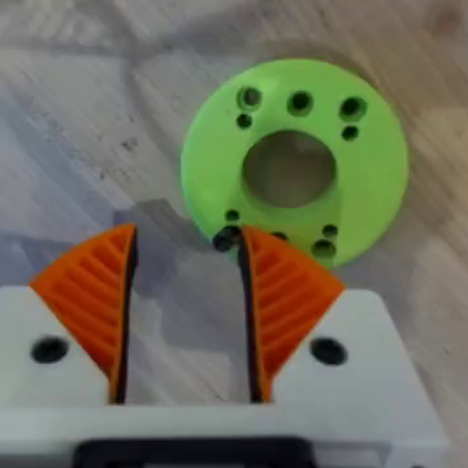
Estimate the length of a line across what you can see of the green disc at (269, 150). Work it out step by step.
Actual size ≈ 8.7 cm
Edges: (188, 132), (406, 182)
Size in the image = sqrt((406 - 188)^2 + (182 - 132)^2) = 224 px
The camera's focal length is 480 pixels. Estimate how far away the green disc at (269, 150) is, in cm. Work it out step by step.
Distance = focal length * actual size / size in the image = 480 * 8.7 / 224 = 18.6 cm
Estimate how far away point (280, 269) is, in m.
0.171
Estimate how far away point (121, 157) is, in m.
0.225
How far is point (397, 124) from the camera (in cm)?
17.6
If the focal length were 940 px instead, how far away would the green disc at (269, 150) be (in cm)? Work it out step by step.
Distance = focal length * actual size / size in the image = 940 * 8.7 / 224 = 36.5 cm
